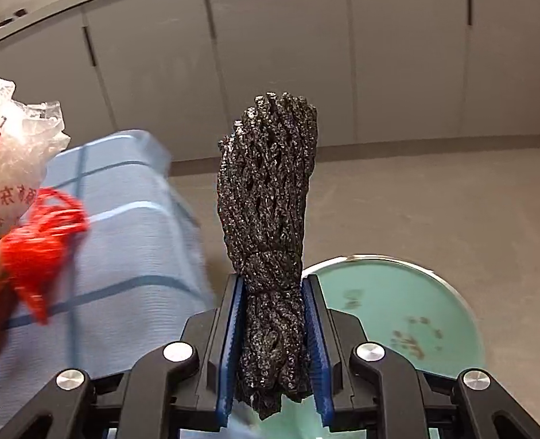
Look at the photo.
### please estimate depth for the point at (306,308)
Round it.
Roughly 10 cm.

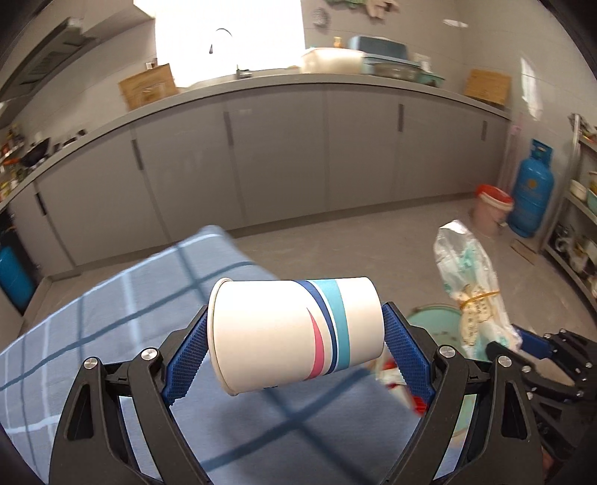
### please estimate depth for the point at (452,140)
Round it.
Roughly 108 cm.

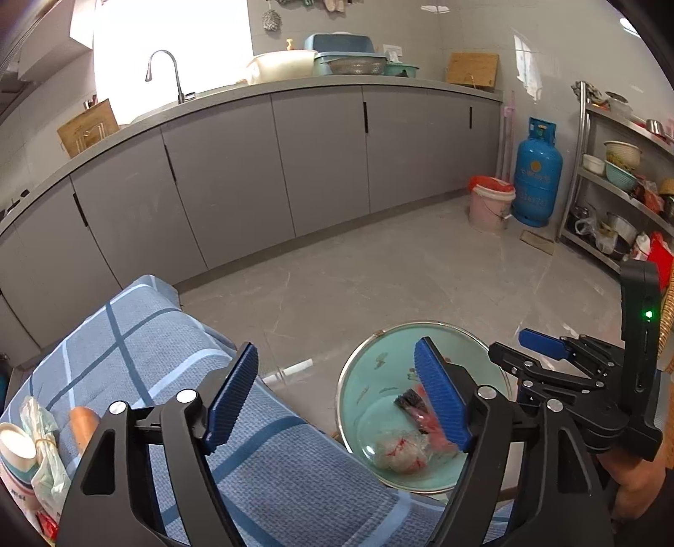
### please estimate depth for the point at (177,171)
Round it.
Roughly 78 cm.

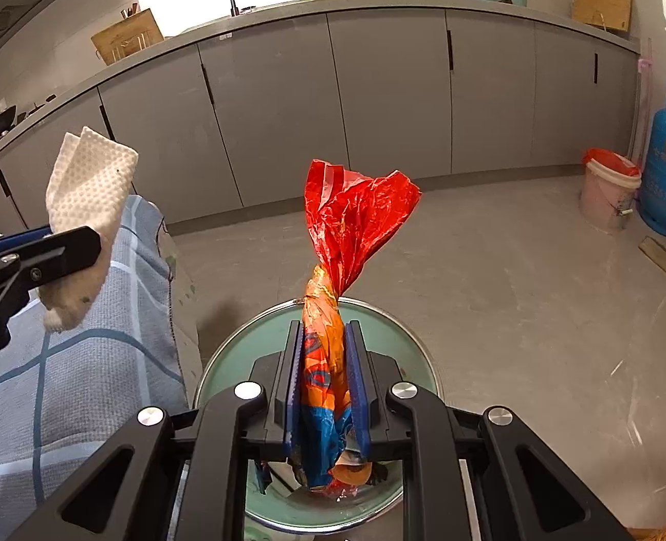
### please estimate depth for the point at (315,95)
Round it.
Roughly 94 cm.

